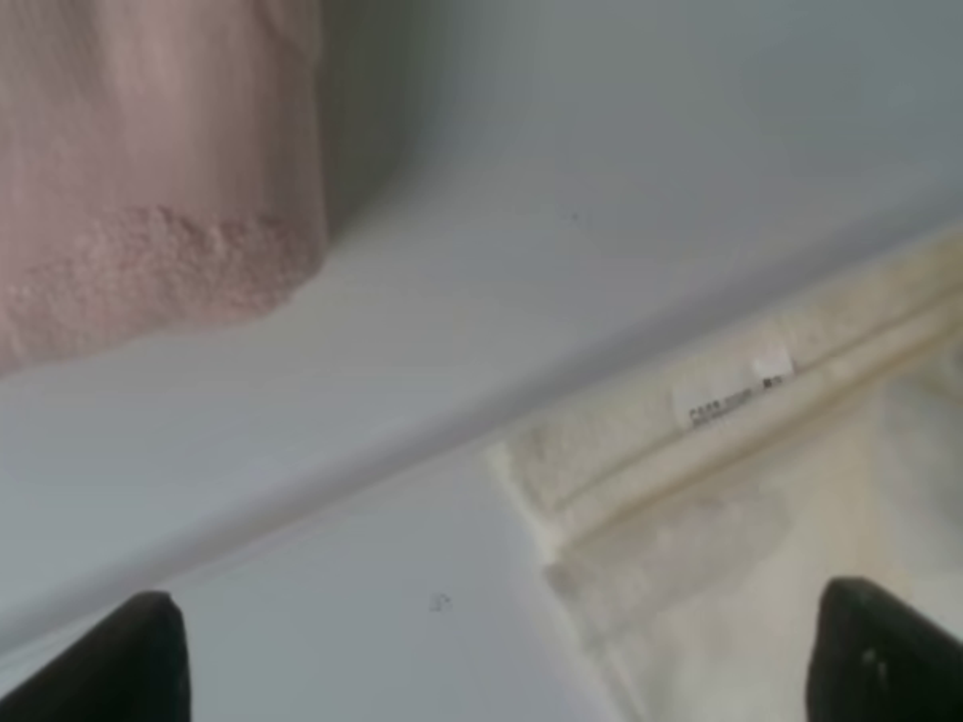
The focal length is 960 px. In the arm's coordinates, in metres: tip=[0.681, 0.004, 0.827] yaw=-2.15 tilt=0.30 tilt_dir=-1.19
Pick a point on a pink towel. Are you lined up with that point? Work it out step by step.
Pink towel: pixel (131, 174)
Where the gripper would land: (406, 461)
Error right in the image ≈ -0.046 m
Error up in the image ≈ 0.059 m
Image right, in the arm's axes = (cos(yaw), sin(yaw)) = (cos(-2.15), sin(-2.15)) = (-0.547, -0.837)
Image up, in the arm's axes = (-sin(yaw), cos(yaw)) = (0.837, -0.547)
Move = error right * image right + error up * image up = -0.046 * (-0.547, -0.837) + 0.059 * (0.837, -0.547) = (0.075, 0.006) m
New position = tip + move = (0.681, 0.004) + (0.075, 0.006) = (0.756, 0.010) m
Length of the move = sqrt(0.075^2 + 0.006^2) = 0.075 m
Lined up (within 0.02 m)? 0.075 >= 0.02, so no
